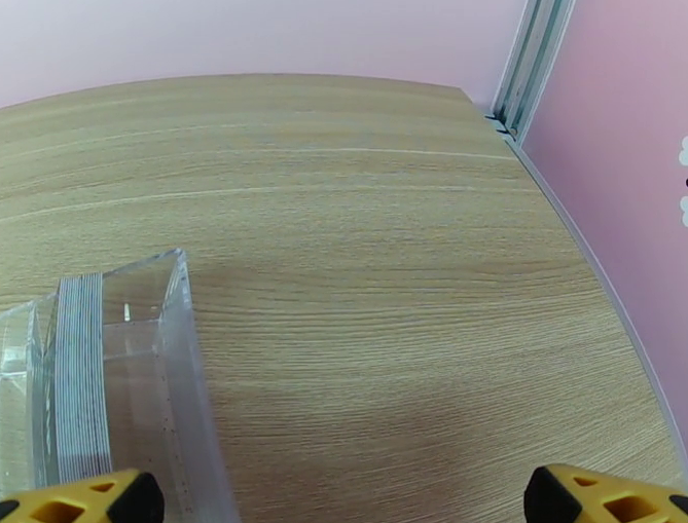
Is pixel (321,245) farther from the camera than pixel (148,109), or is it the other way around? I think pixel (148,109).
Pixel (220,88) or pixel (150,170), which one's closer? That would be pixel (150,170).
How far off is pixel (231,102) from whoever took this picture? 35.4 centimeters from the camera.
